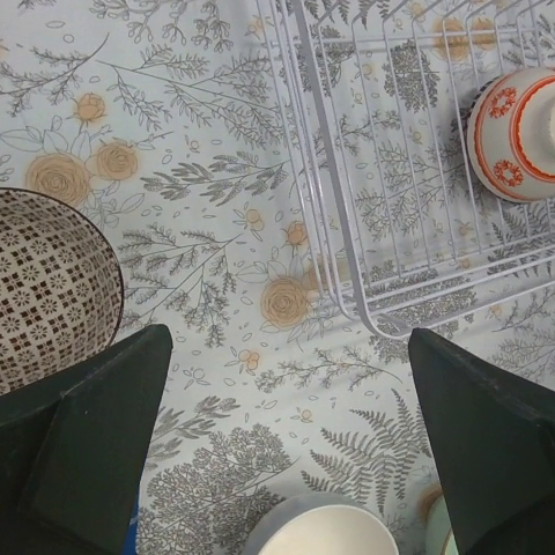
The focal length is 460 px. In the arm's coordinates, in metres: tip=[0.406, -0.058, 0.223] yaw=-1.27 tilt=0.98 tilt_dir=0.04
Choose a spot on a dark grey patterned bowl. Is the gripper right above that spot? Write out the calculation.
Dark grey patterned bowl: pixel (13, 289)
Spot straight below the gripper: (194, 317)
Offset right in the image ~ -0.117 m
Offset up in the image ~ 0.018 m
Image right, in the arm's axes = (cos(yaw), sin(yaw)) = (cos(-1.27), sin(-1.27)) = (0.296, -0.955)
Image up, in the arm's axes = (-sin(yaw), cos(yaw)) = (0.955, 0.296)
Move = offset right * image right + offset up * image up = -0.117 * (0.296, -0.955) + 0.018 * (0.955, 0.296) = (-0.017, 0.117) m
Target = tip + move = (0.406, -0.058) + (-0.017, 0.117) = (0.389, 0.059) m
Distance to move = sqrt((-0.017)**2 + 0.117**2) = 0.118 m
Lined up (within 0.02 m)? 0.118 >= 0.02, so no
